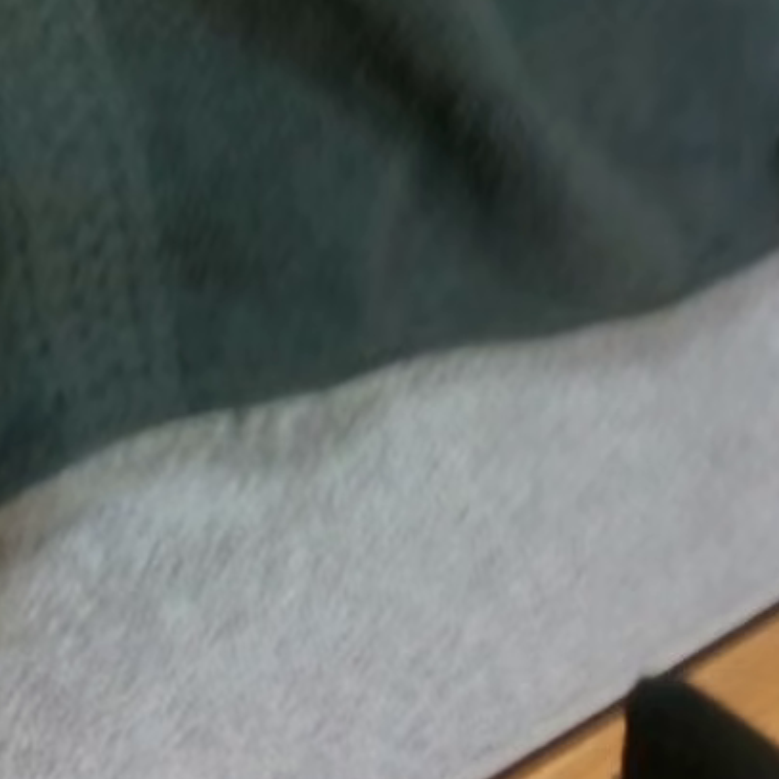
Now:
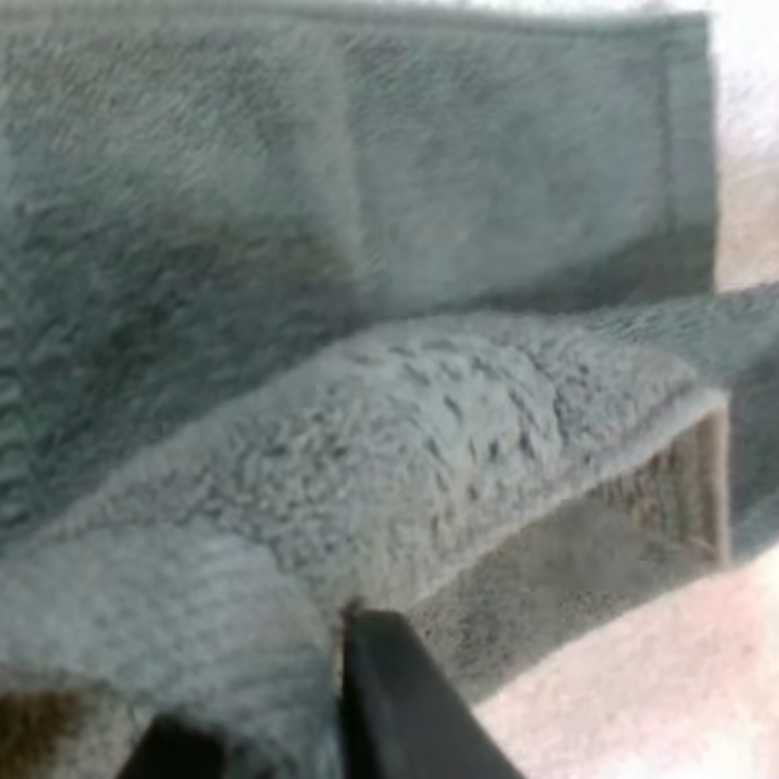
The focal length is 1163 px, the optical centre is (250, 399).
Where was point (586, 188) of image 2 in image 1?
out of view
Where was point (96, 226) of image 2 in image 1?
out of view
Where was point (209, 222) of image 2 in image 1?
out of view
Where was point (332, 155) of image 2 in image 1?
out of view
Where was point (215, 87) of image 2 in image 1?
out of view
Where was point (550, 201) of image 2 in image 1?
out of view
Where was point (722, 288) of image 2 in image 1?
out of view
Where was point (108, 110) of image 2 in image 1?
out of view
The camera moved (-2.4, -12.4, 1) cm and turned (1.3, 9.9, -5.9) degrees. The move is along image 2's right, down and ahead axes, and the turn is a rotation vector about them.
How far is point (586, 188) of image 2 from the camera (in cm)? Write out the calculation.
Same point in image 1: out of view, so can't triangulate
Depth ≈ 19.8 cm
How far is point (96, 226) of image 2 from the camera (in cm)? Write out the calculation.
Same point in image 1: out of view, so can't triangulate
Depth ≈ 12.7 cm
